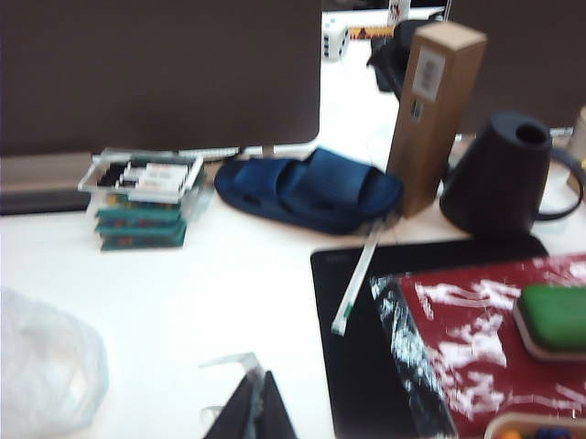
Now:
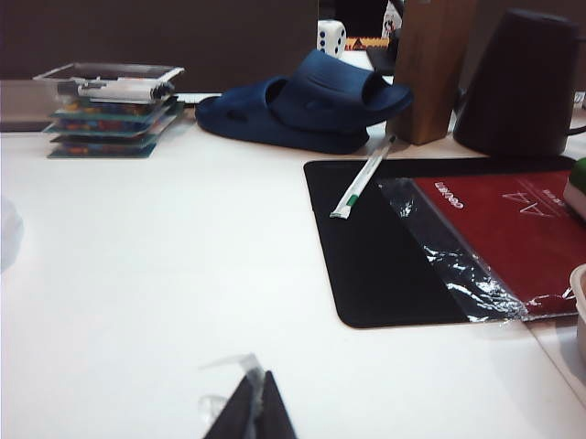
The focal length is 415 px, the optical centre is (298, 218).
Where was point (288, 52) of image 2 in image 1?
[294, 115]
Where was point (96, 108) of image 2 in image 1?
[133, 203]
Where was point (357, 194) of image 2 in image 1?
[352, 302]
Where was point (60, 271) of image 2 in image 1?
[142, 395]
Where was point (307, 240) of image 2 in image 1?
[313, 356]
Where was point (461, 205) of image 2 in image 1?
[432, 316]
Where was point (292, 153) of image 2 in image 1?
[300, 233]
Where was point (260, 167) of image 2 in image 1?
[274, 259]
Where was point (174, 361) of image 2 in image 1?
out of view
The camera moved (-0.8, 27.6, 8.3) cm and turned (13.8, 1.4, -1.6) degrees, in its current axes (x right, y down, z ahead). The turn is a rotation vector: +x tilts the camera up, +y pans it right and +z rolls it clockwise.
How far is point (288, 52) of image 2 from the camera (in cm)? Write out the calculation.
In image 1: (294, 115)
Lens distortion: small
With the camera's turn undone = (294, 115) rotated by (-13.8, -1.4, 1.6) degrees = (285, 217)
Parallax in y = 217 − 52 = 165 px
Pixels from centre = 217 − 218 = -1 px
Depth = (focal length × move down − pixels from centre × move ahead) / parallax = (415 × 27.6 − (-1) × 8.3) / 165 = (11454 − (-8.3)) / 165 = 11462.3 / 165 = 69.5 cm
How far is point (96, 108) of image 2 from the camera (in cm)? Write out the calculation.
In image 1: (133, 203)
Lens distortion: small
With the camera's turn undone = (133, 203) rotated by (-13.8, -1.4, 1.6) degrees = (117, 300)
Parallax in y = 300 − 108 = 192 px
Pixels from centre = 300 − 218 = 82 px
Depth = (focal length × move down − pixels from centre × move ahead) / parallax = (415 × 27.6 − 82 × 8.3) / 192 = (11454 − 680.6) / 192 = 10773.4 / 192 = 56.1 cm
